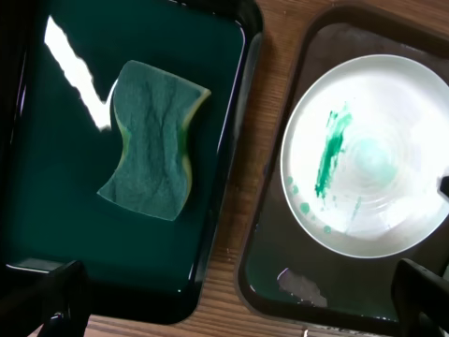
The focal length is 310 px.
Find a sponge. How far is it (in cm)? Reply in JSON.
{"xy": [157, 98], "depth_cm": 23.4}
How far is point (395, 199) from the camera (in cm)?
30.2
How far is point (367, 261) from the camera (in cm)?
30.9
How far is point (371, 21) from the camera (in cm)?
27.3
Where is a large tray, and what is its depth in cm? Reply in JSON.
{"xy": [36, 223], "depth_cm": 26.1}
